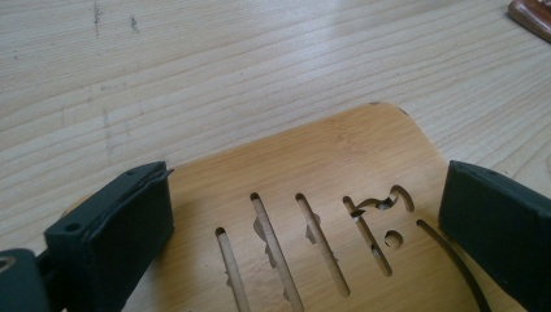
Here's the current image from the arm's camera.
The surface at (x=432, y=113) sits 13 centimetres from the camera.
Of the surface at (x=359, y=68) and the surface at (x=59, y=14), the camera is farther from the surface at (x=59, y=14).
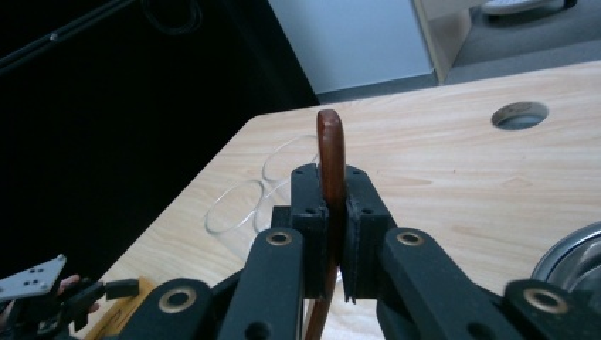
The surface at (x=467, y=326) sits 5 centimetres from the camera.
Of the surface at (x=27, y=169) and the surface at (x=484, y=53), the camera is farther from the surface at (x=484, y=53).
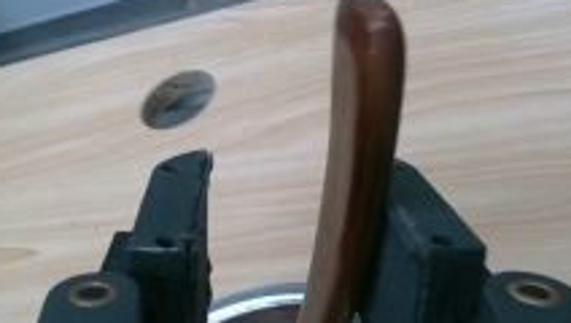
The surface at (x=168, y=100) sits 35 centimetres from the camera.
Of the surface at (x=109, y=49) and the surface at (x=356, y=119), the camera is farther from the surface at (x=109, y=49).
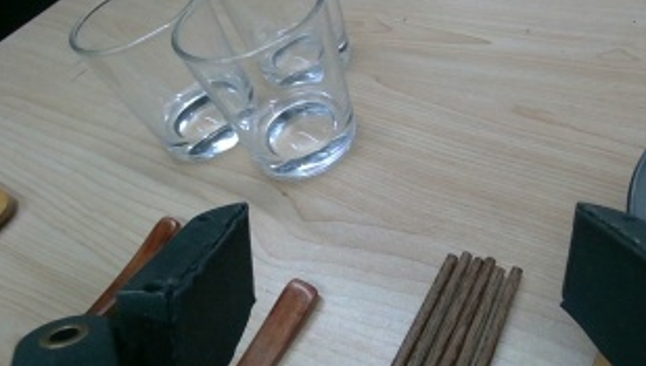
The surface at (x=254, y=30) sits 26 centimetres from the camera.
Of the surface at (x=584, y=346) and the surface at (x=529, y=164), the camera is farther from the surface at (x=529, y=164).
